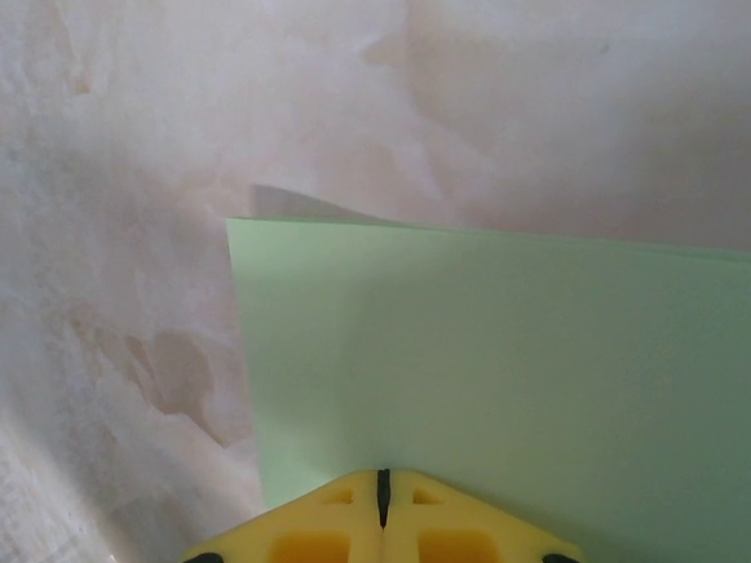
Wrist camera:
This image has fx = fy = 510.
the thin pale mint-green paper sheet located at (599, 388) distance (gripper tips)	46 mm
